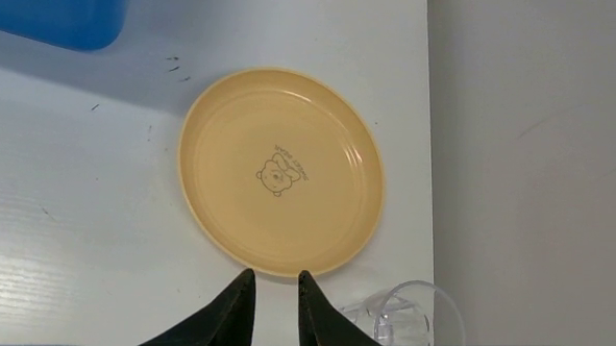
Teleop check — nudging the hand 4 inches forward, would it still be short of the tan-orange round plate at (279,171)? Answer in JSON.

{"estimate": true}

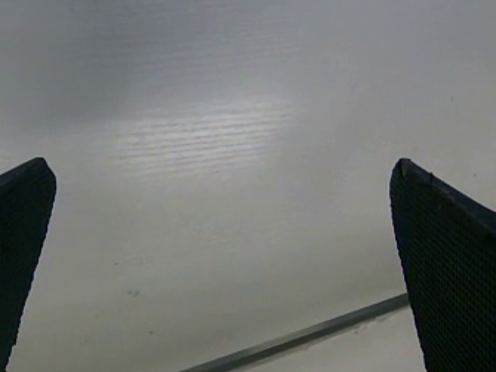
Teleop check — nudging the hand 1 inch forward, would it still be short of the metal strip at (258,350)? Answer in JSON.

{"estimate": true}

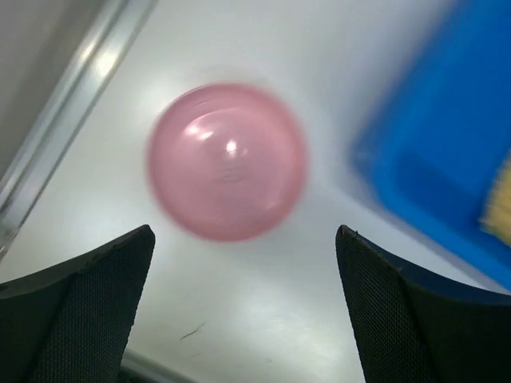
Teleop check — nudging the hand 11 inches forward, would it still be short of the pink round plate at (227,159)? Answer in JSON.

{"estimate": false}

